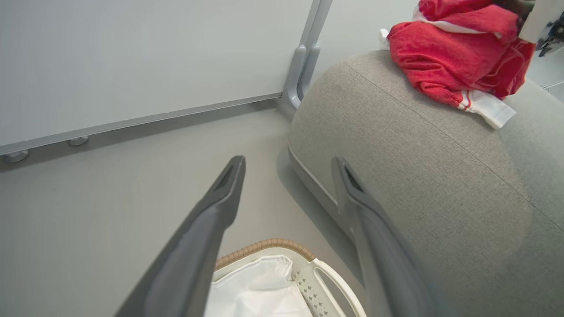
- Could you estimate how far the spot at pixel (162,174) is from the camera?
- It's about 48.5 centimeters away.
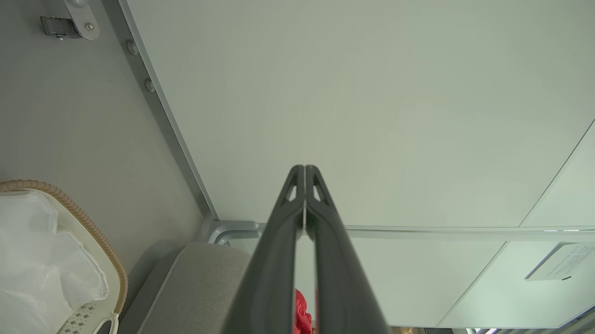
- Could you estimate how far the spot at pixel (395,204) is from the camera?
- It's about 78.1 centimeters away.
